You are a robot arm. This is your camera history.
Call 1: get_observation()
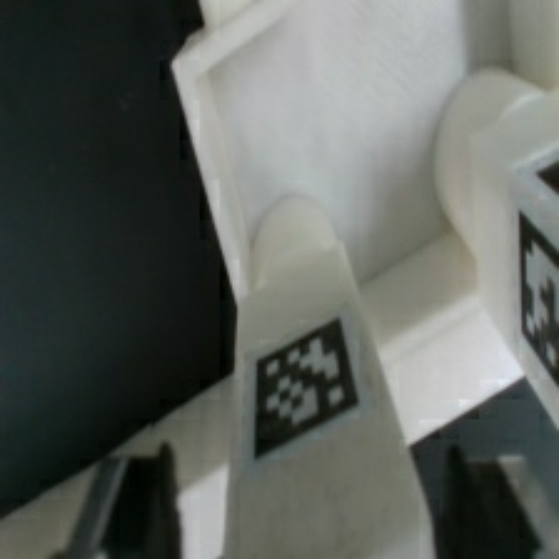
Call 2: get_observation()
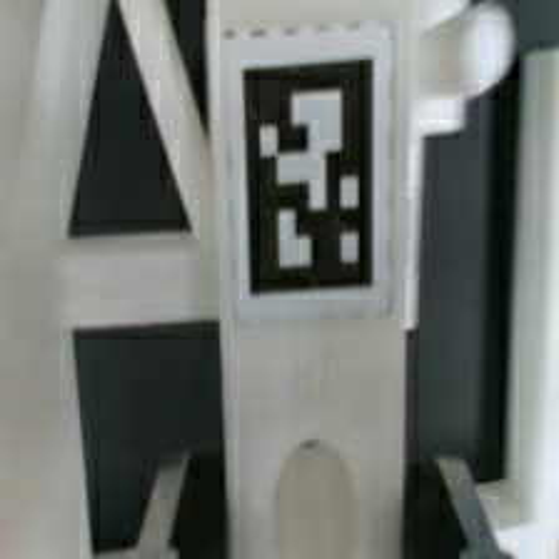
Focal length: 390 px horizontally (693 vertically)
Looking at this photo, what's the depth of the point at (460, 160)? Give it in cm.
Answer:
I'd estimate 23.3 cm.
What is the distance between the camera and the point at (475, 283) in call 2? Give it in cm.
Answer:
Roughly 24.2 cm from the viewpoint.
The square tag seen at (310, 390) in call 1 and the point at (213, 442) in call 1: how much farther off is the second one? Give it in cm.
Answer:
I'd say 6.5 cm.
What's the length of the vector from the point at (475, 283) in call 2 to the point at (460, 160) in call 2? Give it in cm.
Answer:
4.4 cm or so.
